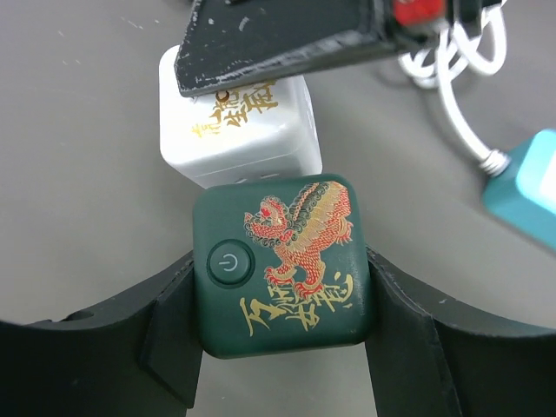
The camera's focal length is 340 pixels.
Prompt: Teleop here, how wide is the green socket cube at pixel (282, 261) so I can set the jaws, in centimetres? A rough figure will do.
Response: 6 cm.

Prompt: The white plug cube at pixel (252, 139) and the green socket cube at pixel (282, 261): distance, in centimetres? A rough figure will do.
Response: 5 cm.

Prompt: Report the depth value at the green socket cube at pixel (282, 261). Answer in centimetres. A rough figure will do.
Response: 11 cm.

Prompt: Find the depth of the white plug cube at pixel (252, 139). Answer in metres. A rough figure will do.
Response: 0.12 m.

